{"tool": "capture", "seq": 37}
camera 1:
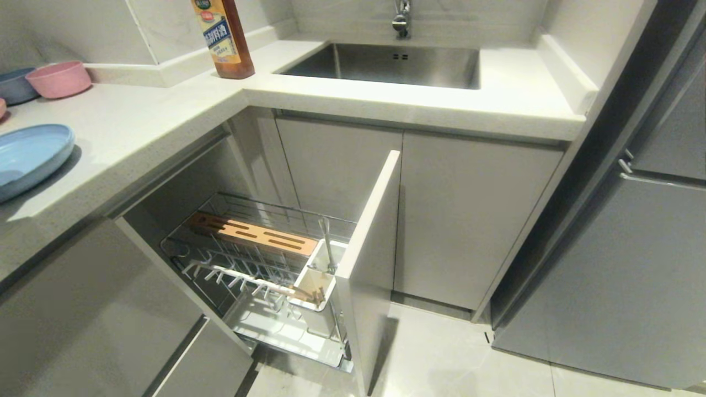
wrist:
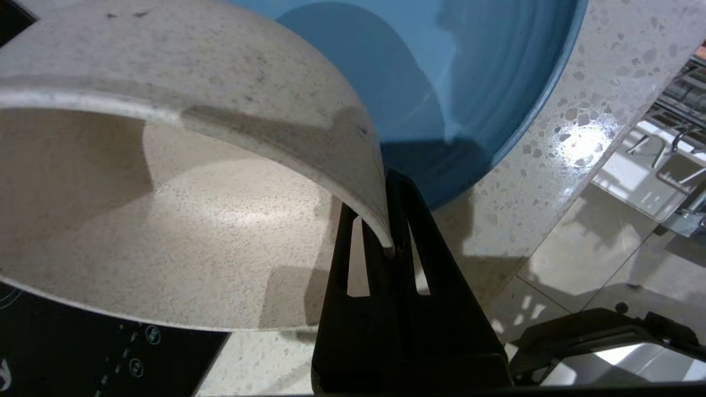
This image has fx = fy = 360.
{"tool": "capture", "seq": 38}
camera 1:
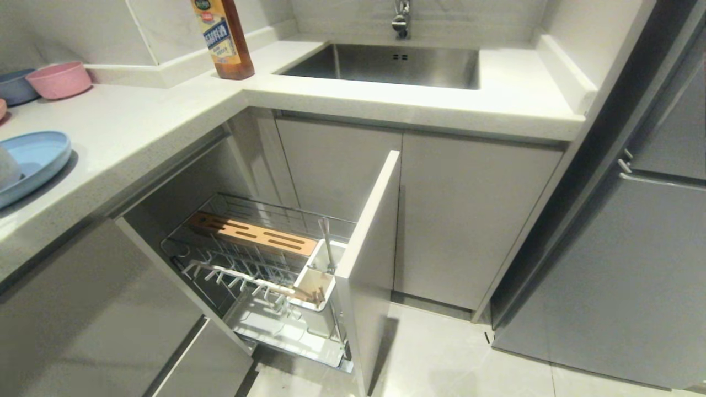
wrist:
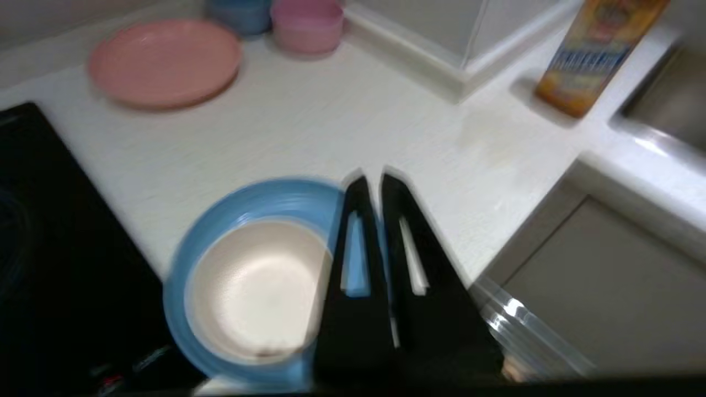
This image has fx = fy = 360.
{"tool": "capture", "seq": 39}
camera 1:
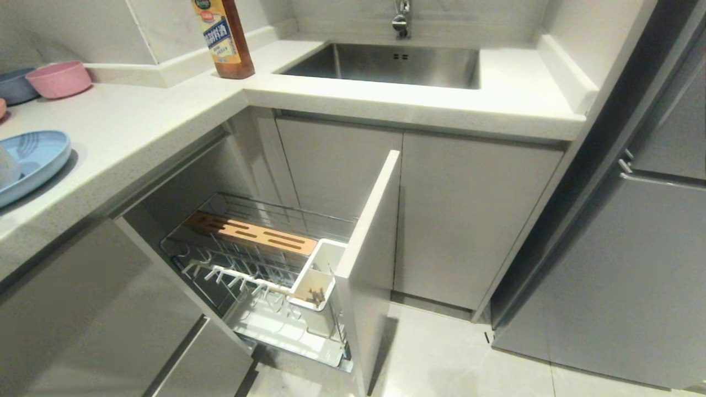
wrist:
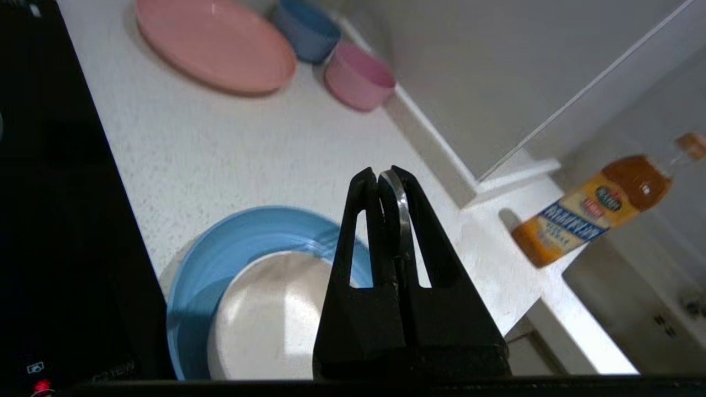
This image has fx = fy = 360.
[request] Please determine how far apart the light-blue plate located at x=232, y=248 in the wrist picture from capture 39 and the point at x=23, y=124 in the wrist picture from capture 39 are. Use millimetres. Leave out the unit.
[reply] 173
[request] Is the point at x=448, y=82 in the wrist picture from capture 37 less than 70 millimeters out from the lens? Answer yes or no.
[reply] no
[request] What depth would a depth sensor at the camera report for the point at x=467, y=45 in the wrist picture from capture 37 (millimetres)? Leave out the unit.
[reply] 135
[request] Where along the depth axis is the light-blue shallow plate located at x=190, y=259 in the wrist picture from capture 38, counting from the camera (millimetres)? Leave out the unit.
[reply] 319
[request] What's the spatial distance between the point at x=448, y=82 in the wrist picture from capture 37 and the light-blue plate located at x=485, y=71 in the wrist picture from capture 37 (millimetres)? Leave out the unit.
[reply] 15
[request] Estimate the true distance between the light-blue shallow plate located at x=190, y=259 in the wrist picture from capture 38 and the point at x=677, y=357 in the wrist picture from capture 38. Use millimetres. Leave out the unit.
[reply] 731
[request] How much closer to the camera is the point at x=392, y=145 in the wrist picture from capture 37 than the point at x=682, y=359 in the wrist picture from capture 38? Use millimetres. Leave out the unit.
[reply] 400
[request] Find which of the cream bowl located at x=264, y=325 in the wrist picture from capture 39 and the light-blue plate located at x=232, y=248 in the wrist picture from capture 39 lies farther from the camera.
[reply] light-blue plate
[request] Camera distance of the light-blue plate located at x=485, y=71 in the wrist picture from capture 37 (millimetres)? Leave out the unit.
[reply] 132
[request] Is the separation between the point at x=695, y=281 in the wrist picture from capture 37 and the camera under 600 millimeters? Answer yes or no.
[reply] no
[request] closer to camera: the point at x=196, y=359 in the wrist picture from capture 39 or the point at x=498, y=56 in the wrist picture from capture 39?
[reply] point at x=196, y=359 in the wrist picture from capture 39
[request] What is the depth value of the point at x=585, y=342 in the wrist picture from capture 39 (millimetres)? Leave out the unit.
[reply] 504
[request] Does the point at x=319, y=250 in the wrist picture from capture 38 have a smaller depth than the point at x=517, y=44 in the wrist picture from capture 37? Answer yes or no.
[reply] no
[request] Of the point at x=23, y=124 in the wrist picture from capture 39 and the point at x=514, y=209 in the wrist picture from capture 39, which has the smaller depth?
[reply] point at x=23, y=124 in the wrist picture from capture 39
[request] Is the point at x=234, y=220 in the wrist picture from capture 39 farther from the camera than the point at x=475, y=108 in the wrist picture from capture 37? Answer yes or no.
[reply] yes
